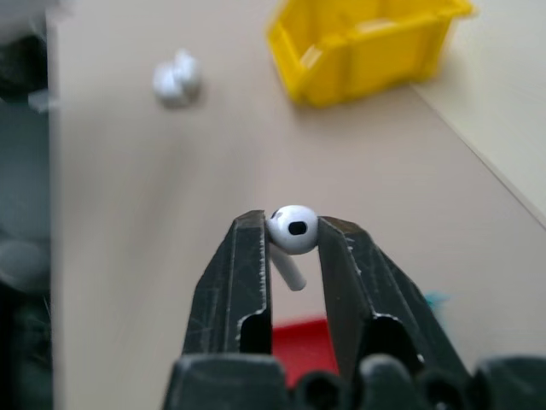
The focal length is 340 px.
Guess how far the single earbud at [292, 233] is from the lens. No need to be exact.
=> Around 96 mm.
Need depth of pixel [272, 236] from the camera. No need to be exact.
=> Around 97 mm.
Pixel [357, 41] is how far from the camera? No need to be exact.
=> Around 268 mm.
